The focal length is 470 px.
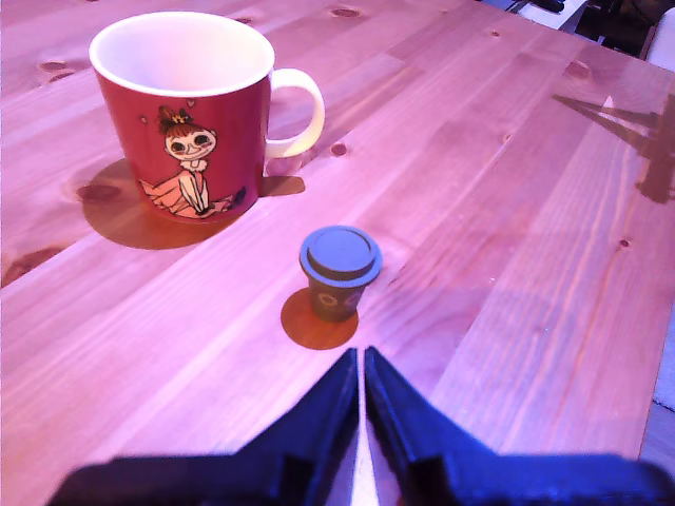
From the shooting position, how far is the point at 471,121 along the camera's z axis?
0.370 metres

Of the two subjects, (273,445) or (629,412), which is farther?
(629,412)

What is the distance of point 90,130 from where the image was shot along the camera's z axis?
30.4cm

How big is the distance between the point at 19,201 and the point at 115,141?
0.068 meters

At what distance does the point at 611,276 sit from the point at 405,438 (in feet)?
0.790

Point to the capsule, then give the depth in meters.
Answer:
[341, 271], 0.197 meters

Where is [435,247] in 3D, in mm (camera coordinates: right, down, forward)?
(54, -6, 273)

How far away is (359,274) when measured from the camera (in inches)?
7.88

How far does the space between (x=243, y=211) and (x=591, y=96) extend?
337mm

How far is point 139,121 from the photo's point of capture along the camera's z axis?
0.210m

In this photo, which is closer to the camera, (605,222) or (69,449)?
(69,449)

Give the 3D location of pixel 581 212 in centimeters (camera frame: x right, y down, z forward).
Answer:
(15.6, -2.9, 31.0)

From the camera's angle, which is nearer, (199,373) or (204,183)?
(199,373)

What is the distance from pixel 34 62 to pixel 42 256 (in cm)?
19.7

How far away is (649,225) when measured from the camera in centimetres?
31.0

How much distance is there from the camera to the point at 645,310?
10.20 inches

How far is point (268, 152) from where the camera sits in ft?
0.895

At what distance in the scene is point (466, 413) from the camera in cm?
20.6
